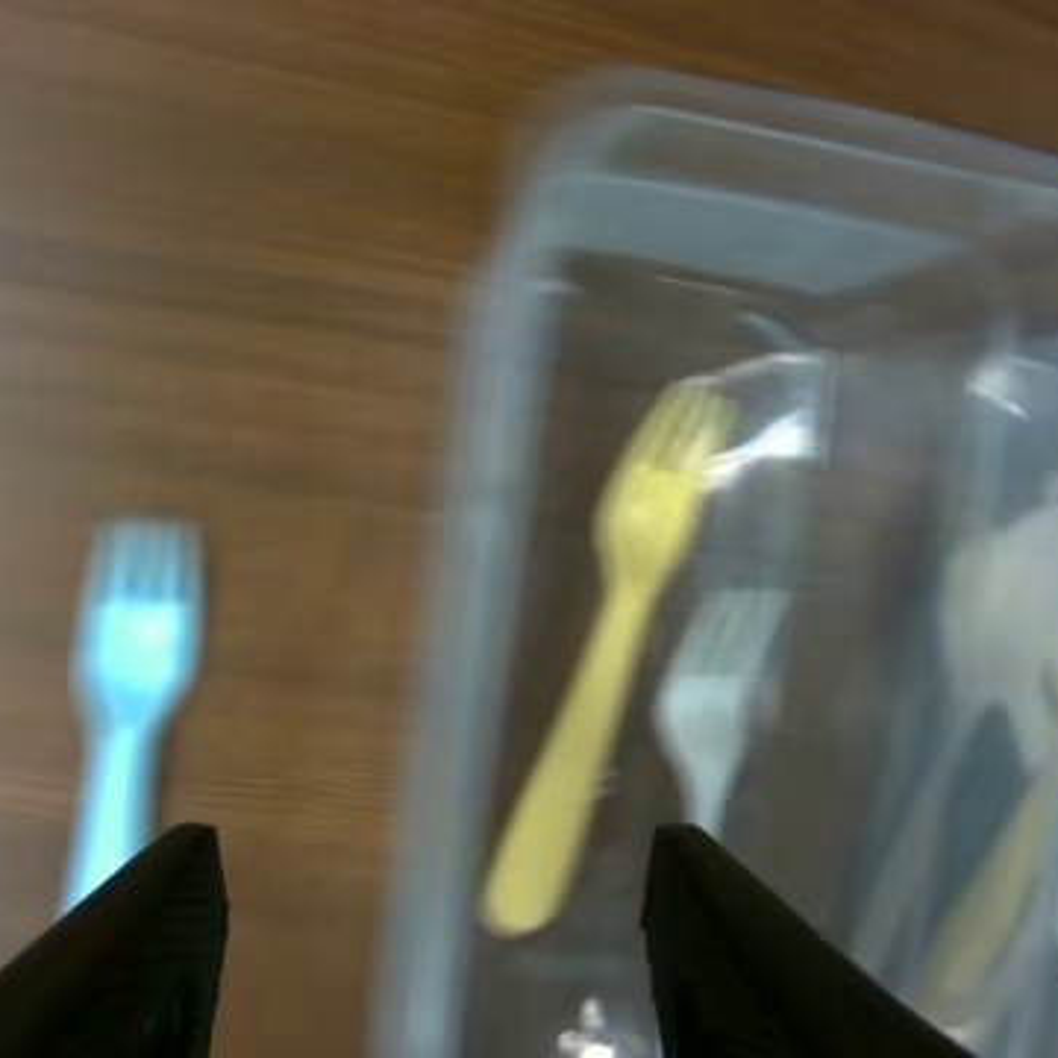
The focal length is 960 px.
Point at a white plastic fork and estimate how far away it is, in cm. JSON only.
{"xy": [709, 715], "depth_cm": 28.2}
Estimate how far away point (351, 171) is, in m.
0.251
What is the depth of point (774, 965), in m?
0.065
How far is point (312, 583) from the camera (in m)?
0.258
